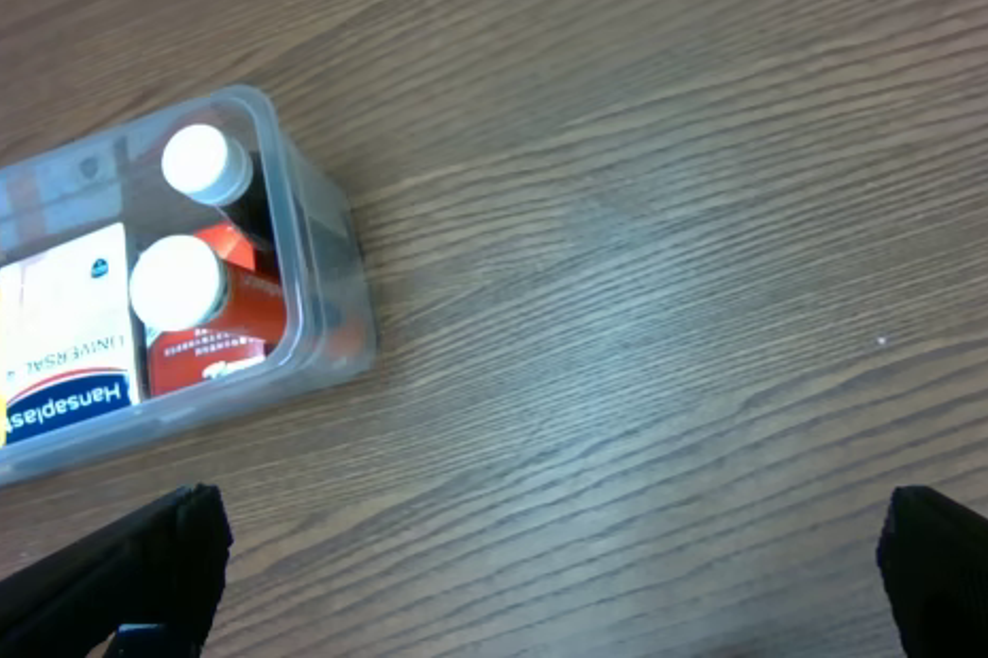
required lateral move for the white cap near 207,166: Left
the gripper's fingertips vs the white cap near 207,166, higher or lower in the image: Lower
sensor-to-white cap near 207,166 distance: 279 mm
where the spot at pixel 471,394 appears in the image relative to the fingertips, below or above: Above
